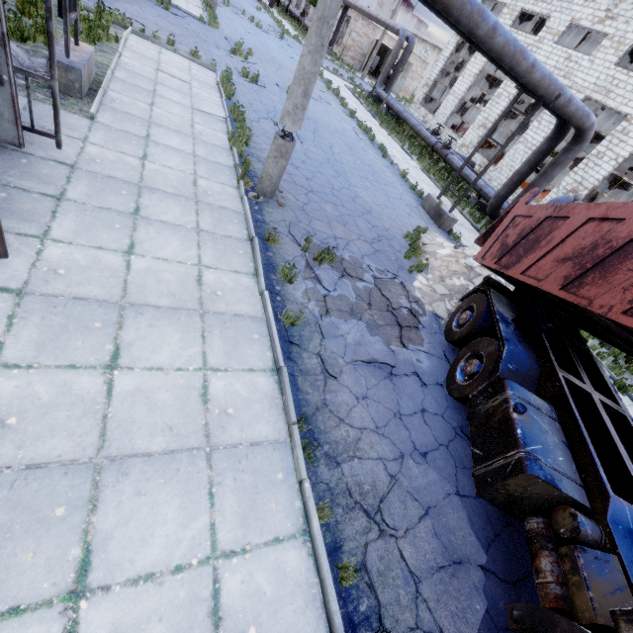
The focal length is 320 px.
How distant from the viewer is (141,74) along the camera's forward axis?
9336mm

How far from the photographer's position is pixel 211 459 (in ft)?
11.3

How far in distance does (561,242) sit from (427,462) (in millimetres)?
4068

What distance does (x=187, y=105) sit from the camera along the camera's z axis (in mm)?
9383

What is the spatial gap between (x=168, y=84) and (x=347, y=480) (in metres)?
12.0

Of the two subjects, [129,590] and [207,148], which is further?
[207,148]

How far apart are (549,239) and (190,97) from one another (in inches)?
419

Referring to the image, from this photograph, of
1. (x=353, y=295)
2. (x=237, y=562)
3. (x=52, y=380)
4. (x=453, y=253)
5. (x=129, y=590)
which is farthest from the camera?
(x=453, y=253)

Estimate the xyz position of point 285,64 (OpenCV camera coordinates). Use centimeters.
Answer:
(-209, -1689, 2123)

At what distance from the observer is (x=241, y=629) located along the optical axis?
2682 millimetres

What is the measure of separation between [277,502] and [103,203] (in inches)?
207

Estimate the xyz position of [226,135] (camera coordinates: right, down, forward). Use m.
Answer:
(-2.62, -5.32, 9.28)

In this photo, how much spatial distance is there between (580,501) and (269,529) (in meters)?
3.30

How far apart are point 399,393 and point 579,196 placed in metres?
12.4

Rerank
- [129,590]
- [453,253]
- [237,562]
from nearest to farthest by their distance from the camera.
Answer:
[129,590], [237,562], [453,253]

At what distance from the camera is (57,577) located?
2414 mm

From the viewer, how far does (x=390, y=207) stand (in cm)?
1173

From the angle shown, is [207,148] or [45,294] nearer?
[45,294]

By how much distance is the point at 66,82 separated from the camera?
21.8 ft

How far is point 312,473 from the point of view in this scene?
3.84m

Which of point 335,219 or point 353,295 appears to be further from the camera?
point 335,219

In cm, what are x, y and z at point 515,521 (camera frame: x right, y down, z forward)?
(300, 309, 477)

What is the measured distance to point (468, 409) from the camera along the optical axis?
474 cm
